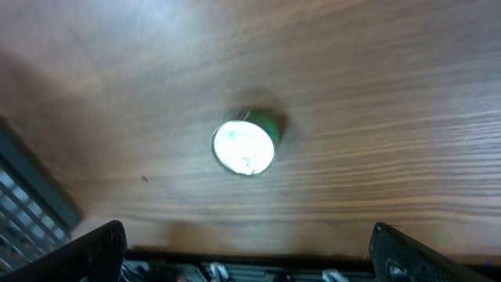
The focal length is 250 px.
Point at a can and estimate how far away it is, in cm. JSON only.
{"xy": [246, 137], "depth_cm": 26.9}
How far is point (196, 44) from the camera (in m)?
0.264
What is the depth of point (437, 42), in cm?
20.7
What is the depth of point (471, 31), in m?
0.198
